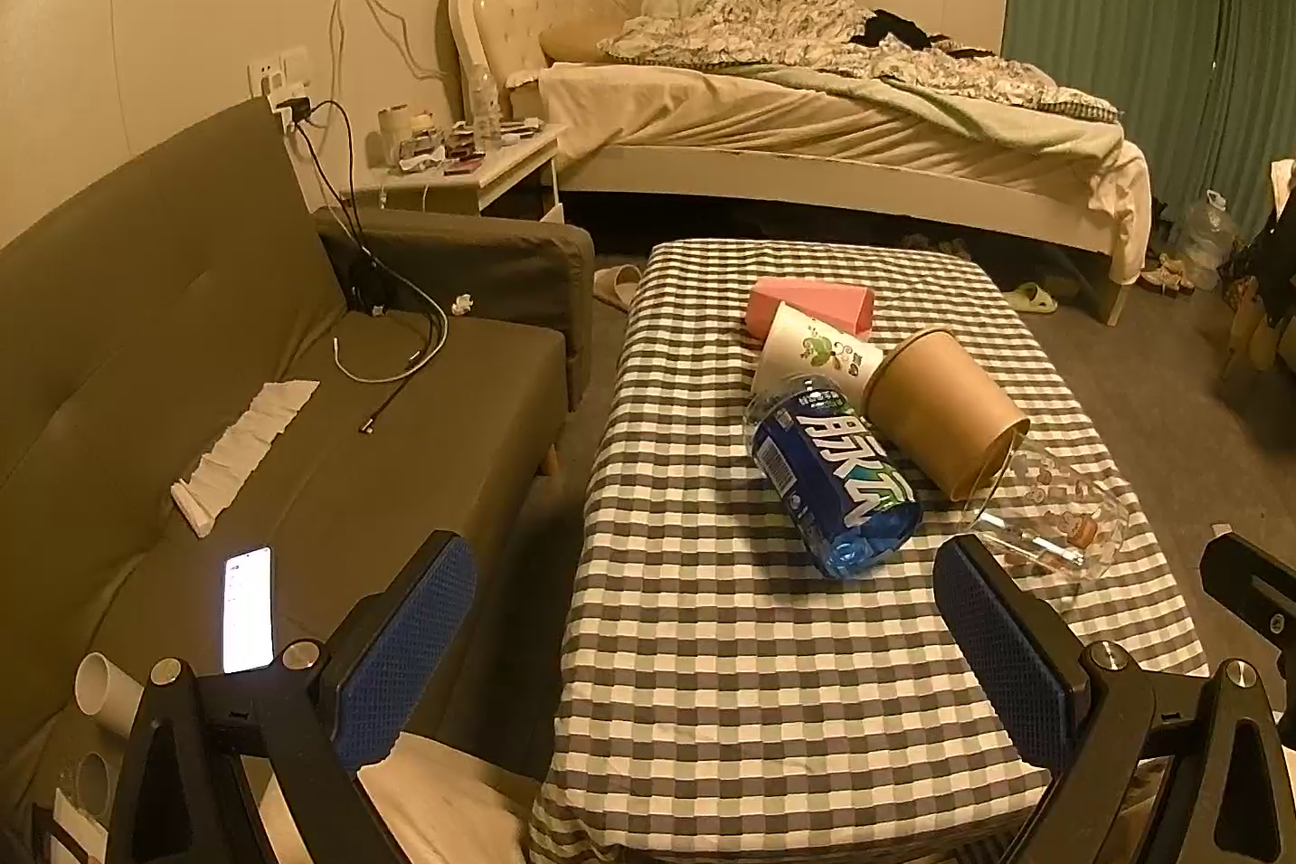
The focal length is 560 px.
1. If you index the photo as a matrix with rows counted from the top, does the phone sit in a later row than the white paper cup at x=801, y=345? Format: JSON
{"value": "yes"}
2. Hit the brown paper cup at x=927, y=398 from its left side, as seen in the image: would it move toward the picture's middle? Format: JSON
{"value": "no"}
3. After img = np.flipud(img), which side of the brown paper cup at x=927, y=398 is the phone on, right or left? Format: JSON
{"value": "left"}
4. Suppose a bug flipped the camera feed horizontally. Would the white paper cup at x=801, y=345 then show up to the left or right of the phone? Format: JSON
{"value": "left"}
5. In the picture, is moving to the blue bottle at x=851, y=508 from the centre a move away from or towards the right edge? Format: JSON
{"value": "towards"}
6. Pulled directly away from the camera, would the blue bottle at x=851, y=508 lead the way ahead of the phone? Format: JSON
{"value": "no"}
